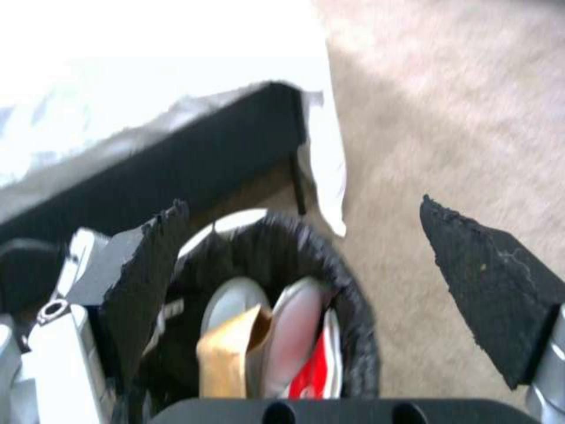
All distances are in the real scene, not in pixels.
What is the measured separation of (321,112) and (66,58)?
0.490 m

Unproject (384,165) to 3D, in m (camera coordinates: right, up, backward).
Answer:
(0.315, 0.112, -0.883)

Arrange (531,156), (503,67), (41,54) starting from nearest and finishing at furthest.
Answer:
(41,54) → (531,156) → (503,67)

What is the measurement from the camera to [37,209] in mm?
534

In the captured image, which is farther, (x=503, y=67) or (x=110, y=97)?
(x=503, y=67)

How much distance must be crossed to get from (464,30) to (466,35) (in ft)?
0.146

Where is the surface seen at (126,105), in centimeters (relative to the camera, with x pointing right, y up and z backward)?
(-27.6, 14.2, -50.1)

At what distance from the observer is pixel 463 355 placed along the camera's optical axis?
543 mm

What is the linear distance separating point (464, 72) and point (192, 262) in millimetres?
1169

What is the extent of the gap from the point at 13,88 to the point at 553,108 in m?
1.314

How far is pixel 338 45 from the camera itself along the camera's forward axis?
146.0 cm

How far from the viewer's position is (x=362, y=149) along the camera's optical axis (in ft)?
3.120

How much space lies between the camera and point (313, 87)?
0.614 meters

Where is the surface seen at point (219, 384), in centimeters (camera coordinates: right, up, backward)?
(-6.8, -13.9, -30.7)

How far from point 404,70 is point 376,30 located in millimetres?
394

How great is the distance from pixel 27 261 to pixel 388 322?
0.736 m

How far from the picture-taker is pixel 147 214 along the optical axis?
2.104 ft

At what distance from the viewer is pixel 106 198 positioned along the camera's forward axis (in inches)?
23.05

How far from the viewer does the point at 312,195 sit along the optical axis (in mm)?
868

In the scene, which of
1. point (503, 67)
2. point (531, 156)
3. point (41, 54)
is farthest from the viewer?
point (503, 67)

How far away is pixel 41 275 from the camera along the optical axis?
582 millimetres

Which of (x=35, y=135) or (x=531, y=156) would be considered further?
(x=531, y=156)

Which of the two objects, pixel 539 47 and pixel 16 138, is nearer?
pixel 16 138
